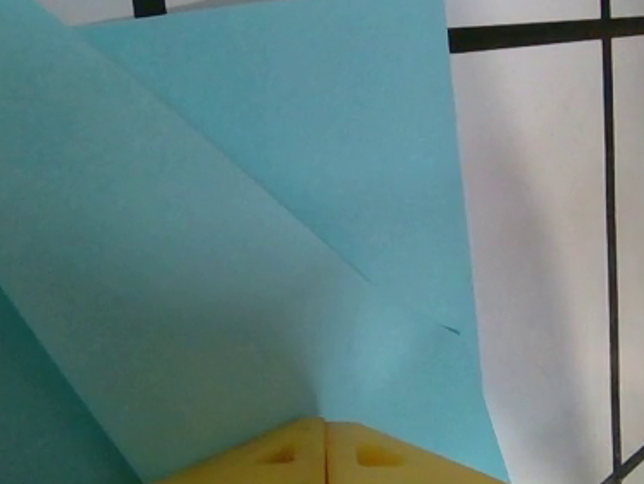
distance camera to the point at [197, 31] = 3 in
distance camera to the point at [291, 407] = 4 in
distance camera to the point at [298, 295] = 4 in
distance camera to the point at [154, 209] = 3 in
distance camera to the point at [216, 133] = 3 in
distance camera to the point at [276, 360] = 4 in
